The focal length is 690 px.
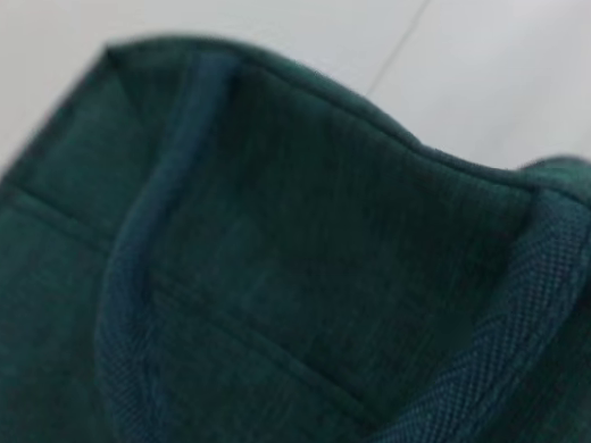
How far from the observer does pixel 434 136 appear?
0.779m

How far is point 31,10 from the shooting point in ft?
1.286

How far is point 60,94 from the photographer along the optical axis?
0.432 metres

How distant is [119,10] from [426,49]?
1.136 ft

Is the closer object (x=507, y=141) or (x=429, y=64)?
(x=429, y=64)

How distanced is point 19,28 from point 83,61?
0.046 metres

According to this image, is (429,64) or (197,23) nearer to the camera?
(197,23)

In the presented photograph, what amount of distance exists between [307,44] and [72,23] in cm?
20.7

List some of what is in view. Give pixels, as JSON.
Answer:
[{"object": "loop handle", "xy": [132, 292]}]

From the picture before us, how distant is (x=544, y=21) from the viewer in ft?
2.676

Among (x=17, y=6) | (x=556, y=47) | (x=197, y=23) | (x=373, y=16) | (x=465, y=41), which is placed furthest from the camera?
(x=556, y=47)

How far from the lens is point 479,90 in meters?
0.794

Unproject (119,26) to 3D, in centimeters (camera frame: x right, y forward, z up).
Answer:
(-11.0, 43.6, 12.3)

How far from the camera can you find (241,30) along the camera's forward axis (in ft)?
1.658

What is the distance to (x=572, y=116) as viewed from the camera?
3.357 ft

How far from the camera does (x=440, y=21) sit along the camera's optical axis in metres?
0.671

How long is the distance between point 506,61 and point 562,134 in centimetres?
28.0

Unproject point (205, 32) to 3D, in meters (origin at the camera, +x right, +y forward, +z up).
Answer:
(-0.063, 0.485, 0.132)
